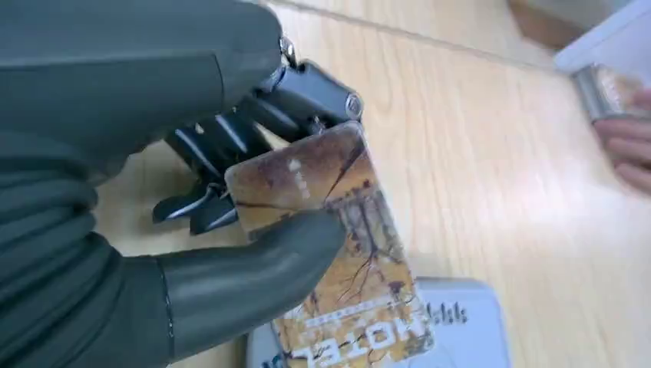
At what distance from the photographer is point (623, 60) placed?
0.352 meters

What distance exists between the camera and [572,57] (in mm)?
357
